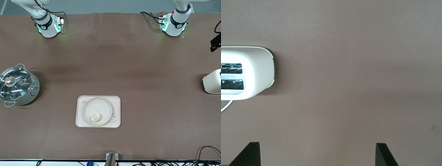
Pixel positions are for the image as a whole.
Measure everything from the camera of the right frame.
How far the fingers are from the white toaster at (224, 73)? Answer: 17.2 inches
